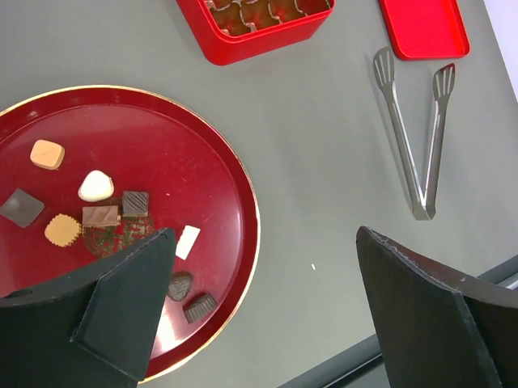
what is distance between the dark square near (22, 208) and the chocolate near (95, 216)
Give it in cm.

6.2 centimeters.

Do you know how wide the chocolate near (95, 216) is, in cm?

2.1 centimeters.

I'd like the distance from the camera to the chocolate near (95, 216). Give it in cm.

31.5 centimeters.

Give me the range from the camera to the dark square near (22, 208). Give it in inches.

11.4 inches.

